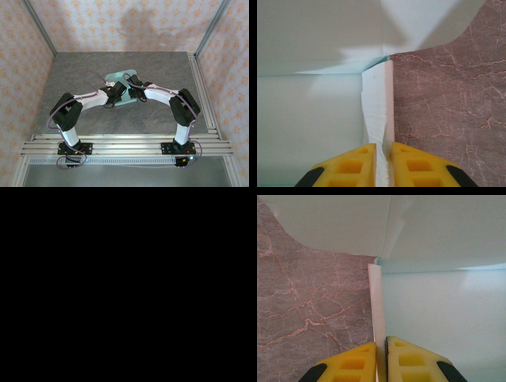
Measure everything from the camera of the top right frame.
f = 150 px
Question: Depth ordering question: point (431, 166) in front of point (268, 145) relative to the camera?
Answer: Yes.

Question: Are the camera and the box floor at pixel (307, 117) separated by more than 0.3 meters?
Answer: No.

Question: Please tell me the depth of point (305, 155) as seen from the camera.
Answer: About 0.133 meters.

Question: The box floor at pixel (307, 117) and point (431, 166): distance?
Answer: Around 0.111 meters, point to point.

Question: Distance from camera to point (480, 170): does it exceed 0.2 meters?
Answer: No.

